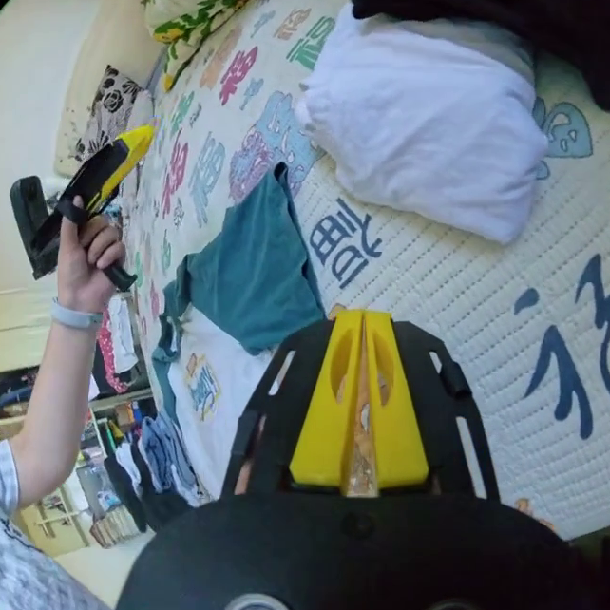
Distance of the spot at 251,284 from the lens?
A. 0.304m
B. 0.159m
A. 0.304m

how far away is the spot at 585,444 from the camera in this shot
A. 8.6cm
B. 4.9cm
A. 8.6cm

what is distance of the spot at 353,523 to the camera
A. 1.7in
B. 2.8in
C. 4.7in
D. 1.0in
A. 1.7in

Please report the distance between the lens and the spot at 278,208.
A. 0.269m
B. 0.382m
A. 0.269m

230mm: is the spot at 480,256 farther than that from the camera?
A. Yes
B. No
B. No

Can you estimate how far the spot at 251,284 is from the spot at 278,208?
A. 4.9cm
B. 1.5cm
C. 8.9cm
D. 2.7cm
C. 8.9cm

